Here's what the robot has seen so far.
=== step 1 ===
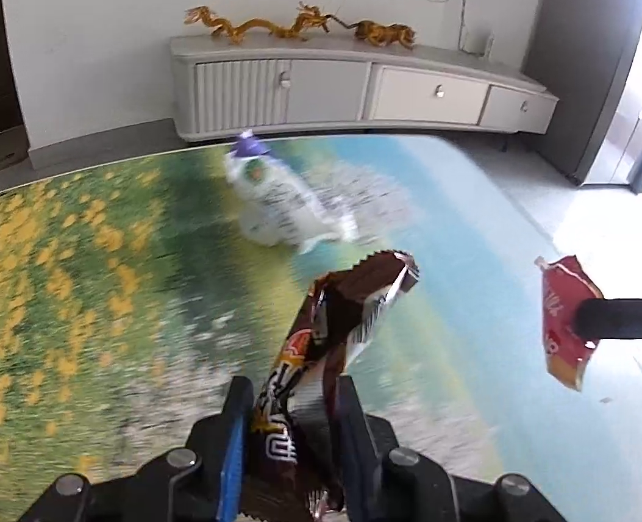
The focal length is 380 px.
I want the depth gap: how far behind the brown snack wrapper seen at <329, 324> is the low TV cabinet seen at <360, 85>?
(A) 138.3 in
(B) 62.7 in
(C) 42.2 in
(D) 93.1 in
(C)
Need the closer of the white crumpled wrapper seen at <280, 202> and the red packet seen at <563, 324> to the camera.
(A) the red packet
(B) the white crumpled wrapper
(A)
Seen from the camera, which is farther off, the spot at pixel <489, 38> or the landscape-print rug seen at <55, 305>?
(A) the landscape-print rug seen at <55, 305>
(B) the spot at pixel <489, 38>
(B)
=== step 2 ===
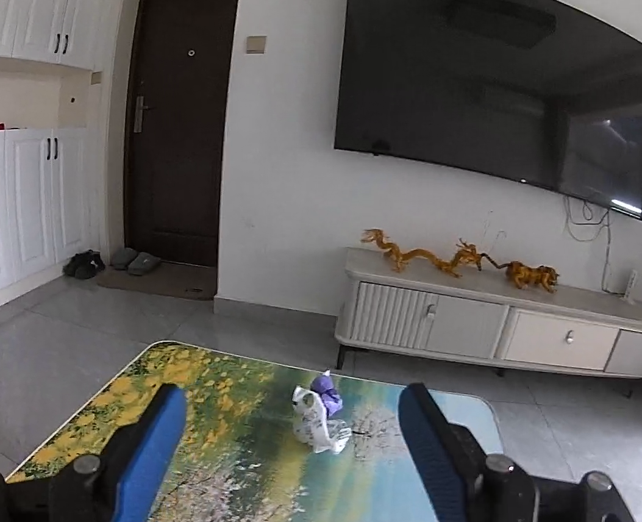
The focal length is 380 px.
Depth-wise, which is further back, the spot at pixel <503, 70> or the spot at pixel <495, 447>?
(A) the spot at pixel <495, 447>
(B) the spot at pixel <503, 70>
(B)
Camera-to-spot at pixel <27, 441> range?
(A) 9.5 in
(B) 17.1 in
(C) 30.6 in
(C)
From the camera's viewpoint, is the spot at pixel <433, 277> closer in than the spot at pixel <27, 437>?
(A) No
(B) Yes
(A)
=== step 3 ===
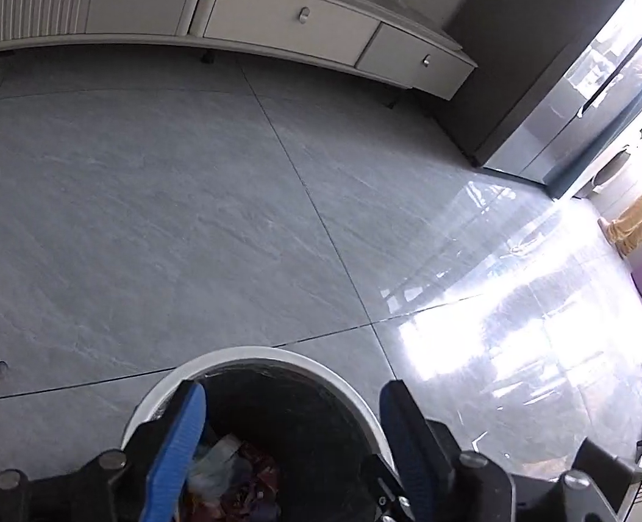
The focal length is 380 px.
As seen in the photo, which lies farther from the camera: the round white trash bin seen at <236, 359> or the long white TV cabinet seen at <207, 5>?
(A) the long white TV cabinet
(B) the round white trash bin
(A)
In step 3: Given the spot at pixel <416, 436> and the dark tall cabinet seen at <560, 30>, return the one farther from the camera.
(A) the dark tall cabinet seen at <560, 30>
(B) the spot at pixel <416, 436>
(A)
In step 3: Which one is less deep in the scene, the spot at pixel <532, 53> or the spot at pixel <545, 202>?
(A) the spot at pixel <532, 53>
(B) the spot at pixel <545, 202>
(A)
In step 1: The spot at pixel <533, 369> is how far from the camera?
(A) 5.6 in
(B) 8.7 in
(B)
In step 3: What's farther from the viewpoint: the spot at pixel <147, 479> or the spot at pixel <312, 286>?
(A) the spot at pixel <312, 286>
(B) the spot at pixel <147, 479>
(A)
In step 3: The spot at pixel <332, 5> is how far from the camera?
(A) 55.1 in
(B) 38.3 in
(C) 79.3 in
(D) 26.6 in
(B)
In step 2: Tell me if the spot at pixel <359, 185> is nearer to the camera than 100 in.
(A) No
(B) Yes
(B)
